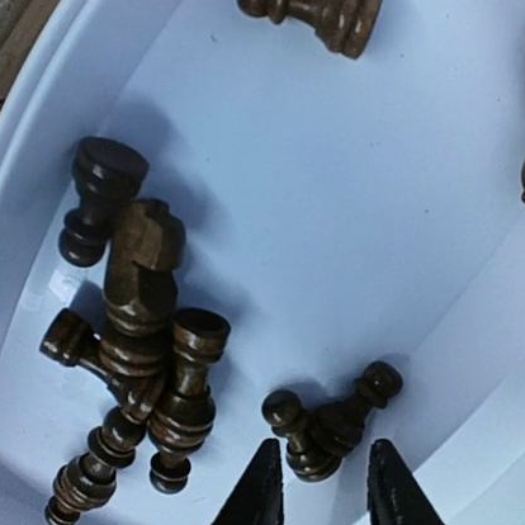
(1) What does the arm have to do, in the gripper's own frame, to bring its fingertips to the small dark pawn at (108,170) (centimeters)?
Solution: 4.2 cm to the left, 6.7 cm up, 1.1 cm forward
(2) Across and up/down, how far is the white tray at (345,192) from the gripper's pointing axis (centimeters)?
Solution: 0.4 cm to the right, 5.5 cm up
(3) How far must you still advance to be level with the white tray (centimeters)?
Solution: 3.2 cm
